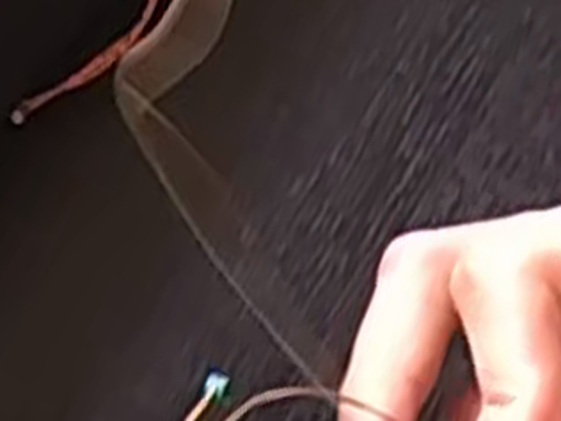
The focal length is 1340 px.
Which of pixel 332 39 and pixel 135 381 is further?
pixel 332 39

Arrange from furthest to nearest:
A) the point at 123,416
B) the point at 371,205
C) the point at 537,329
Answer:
1. the point at 371,205
2. the point at 123,416
3. the point at 537,329

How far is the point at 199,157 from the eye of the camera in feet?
1.008

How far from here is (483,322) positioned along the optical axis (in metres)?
0.237

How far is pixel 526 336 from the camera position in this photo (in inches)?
9.16

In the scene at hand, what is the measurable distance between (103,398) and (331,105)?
0.304 ft

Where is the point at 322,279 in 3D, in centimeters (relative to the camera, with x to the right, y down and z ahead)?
(0.9, 1.6, 30.6)

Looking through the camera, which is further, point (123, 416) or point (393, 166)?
point (393, 166)

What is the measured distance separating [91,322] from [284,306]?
0.043m

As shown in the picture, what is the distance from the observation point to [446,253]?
0.258 meters

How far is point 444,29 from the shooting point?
34.8cm

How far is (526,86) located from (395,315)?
0.115m

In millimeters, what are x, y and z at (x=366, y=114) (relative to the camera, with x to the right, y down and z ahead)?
(21, -23, 331)

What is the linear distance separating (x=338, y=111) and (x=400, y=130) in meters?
0.016

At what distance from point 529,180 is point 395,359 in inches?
4.00

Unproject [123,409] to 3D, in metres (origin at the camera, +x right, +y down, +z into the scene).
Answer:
(-0.033, 0.043, 0.286)

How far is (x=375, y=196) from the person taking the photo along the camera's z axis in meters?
0.321

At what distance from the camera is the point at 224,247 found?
0.302m

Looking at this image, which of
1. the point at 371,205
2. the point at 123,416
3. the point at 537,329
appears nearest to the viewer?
the point at 537,329

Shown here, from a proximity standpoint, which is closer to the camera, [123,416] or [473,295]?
[473,295]

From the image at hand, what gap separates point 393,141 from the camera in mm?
329

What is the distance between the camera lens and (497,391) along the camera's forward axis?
0.764ft

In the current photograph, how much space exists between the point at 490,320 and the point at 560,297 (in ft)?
0.042
